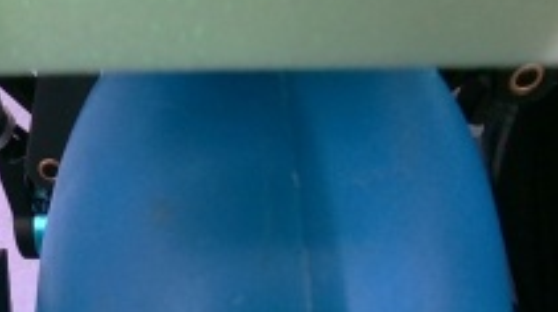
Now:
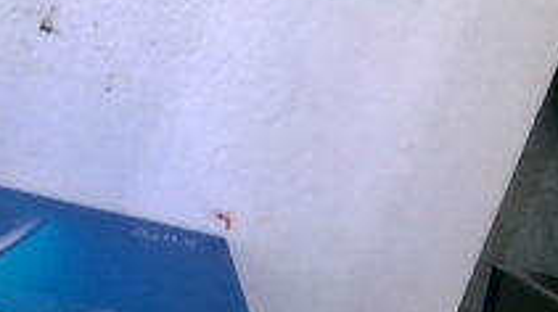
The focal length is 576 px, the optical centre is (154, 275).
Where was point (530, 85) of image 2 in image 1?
hidden
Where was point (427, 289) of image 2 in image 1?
out of view
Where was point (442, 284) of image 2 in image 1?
out of view
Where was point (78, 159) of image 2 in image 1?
out of view
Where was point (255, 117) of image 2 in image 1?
hidden
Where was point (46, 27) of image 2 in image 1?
out of view
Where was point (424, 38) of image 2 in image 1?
hidden
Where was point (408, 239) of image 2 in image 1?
out of view
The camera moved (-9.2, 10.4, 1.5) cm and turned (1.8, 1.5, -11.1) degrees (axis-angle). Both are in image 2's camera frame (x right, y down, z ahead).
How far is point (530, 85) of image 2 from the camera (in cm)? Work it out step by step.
Match in image 1: hidden, so can't triangulate
Depth by eye ≈ 29.3 cm
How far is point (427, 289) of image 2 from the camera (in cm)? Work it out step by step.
Match in image 1: out of view, so can't triangulate
Depth by eye ≈ 32.7 cm
